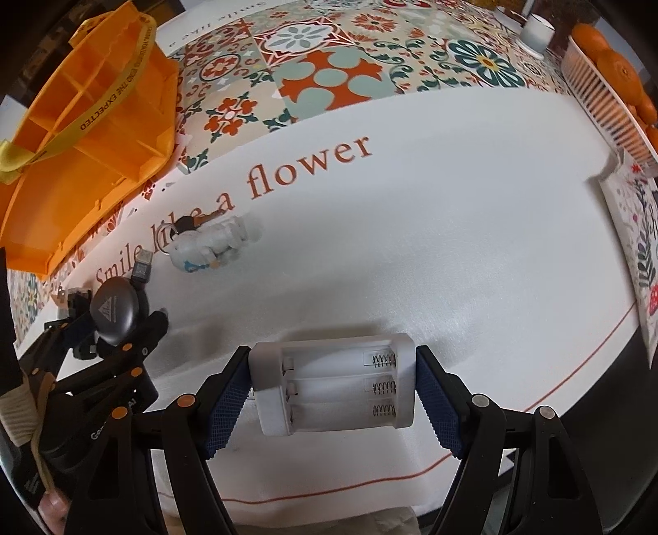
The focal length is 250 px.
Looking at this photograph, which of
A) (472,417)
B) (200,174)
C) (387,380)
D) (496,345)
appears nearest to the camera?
(472,417)

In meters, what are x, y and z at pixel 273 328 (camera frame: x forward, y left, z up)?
(0.152, 0.037, -0.028)

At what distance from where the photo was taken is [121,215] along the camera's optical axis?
172 millimetres

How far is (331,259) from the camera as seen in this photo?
153mm

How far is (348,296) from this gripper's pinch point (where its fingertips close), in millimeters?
37

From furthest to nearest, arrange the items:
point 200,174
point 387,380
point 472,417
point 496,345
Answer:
point 200,174
point 496,345
point 387,380
point 472,417

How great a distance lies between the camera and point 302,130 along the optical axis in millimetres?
163

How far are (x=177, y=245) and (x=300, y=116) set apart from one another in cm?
13.0

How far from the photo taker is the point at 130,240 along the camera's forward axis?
0.550 ft

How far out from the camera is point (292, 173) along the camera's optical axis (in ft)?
0.526

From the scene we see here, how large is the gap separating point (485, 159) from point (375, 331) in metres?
0.153

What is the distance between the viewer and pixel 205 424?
65mm

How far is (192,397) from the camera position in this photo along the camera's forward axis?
0.073 meters

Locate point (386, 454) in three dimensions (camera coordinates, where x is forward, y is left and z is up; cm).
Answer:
(14.0, -3.6, -11.5)

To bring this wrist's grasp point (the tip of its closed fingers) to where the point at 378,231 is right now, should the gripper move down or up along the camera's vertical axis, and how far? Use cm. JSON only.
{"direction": "up", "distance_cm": 6.8}

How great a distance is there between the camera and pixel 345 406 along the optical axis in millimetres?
109

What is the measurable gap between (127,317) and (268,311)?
0.109 metres

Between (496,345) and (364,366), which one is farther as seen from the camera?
(496,345)

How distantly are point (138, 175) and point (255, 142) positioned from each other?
0.355 ft

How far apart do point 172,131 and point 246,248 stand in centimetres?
13.4

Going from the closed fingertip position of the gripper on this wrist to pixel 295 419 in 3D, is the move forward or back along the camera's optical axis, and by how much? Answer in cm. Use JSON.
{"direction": "back", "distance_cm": 1.9}

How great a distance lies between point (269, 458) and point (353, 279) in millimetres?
139

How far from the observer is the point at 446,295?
0.481ft

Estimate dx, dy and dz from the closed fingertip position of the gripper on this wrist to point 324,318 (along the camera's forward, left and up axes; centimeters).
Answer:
(2.2, 0.6, 1.6)

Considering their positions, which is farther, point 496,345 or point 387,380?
point 496,345

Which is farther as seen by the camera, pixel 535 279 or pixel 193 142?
pixel 193 142

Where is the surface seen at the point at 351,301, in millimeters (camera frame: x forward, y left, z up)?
(150, -11, -10)
